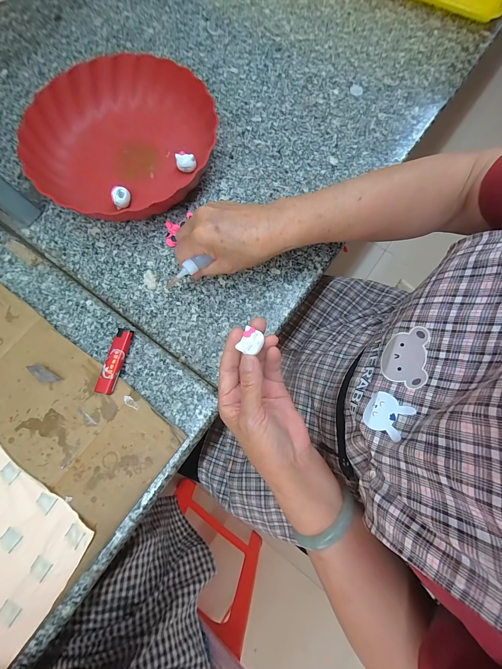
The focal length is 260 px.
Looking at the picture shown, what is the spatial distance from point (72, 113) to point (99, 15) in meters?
0.24

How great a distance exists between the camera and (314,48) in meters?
0.42

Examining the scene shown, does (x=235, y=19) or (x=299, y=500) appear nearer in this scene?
(x=299, y=500)

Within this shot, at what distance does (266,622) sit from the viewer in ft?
4.06

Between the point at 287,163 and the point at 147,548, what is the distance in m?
0.63

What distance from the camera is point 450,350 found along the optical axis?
0.20 meters

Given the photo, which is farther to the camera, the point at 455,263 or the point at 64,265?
the point at 64,265

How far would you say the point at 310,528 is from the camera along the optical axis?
226 mm

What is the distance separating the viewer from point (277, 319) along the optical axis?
1.048 ft

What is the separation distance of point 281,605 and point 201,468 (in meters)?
1.45

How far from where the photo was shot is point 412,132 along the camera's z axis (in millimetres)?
381

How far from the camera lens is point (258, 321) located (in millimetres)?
249

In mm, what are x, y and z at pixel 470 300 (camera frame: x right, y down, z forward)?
(165, -25, 197)

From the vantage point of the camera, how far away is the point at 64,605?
0.831ft

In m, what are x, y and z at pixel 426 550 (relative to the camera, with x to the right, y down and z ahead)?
(0.105, 0.129, 0.156)

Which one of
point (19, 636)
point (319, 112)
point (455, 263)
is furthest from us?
point (319, 112)

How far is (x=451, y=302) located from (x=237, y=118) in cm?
39.6

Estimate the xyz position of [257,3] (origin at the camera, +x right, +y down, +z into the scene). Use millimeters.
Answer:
(11, -570, 449)

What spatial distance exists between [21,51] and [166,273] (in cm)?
48.2

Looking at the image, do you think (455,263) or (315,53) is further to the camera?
(315,53)

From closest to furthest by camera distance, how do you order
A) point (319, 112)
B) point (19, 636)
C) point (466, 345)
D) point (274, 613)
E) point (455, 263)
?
point (466, 345) < point (455, 263) < point (19, 636) < point (319, 112) < point (274, 613)

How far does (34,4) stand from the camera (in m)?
0.45

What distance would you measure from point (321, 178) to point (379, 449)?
0.35 m
